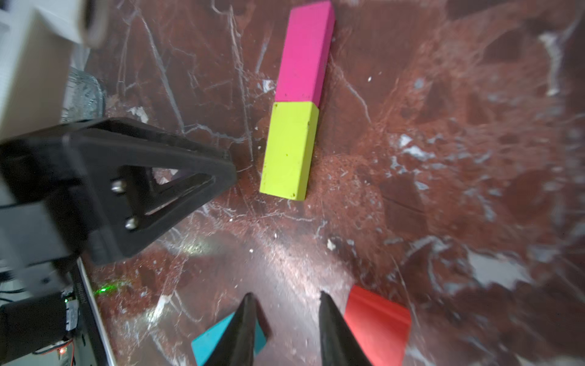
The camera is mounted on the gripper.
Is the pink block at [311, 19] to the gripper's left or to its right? right
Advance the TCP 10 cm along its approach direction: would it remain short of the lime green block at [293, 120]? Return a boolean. false
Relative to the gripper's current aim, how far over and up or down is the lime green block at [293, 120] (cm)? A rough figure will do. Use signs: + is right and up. +0, +6
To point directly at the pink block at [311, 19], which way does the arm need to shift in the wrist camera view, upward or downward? up
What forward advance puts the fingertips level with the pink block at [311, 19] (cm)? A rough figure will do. 10
